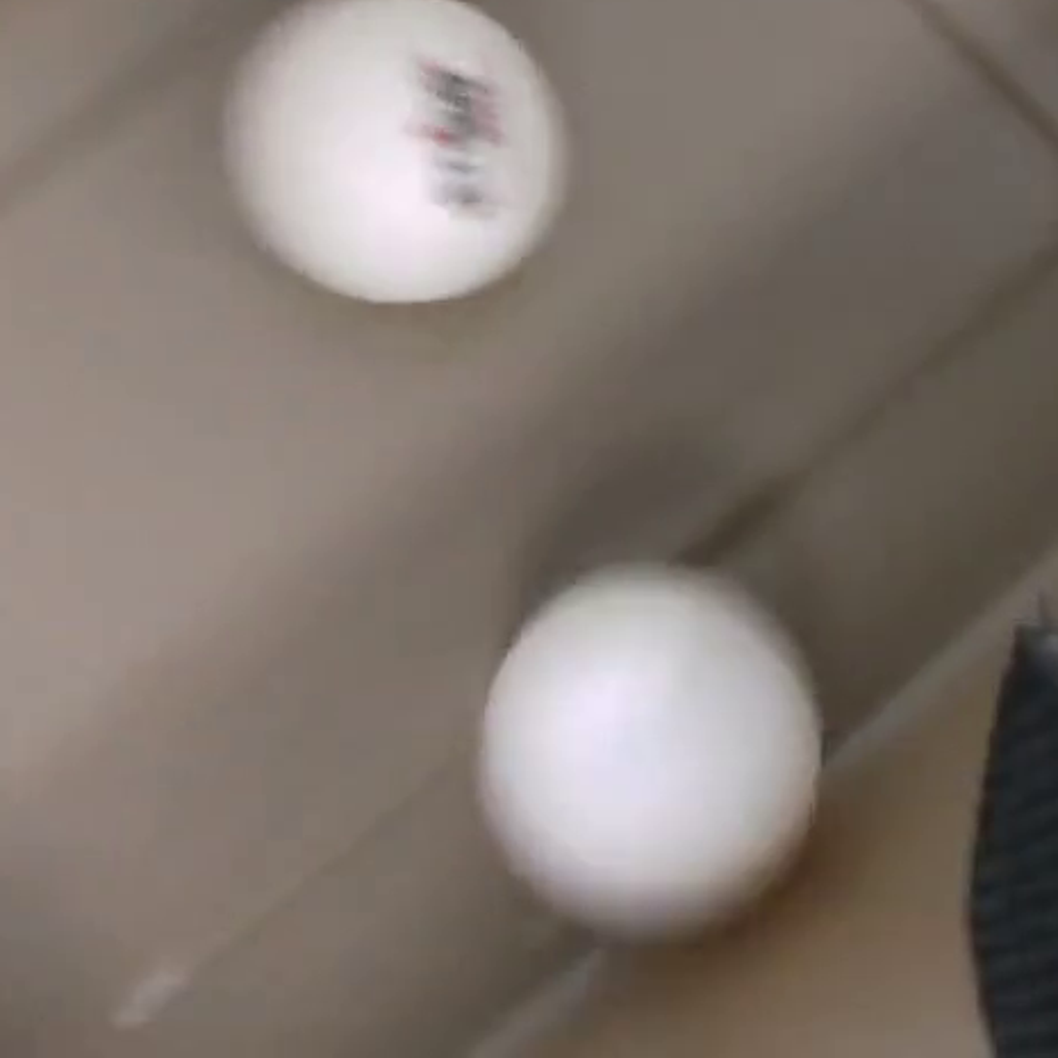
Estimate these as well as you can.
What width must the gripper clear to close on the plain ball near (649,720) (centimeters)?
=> 3.9 cm
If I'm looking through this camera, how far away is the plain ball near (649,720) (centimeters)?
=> 23.1 cm
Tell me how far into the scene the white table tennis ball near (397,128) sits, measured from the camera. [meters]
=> 0.236 m
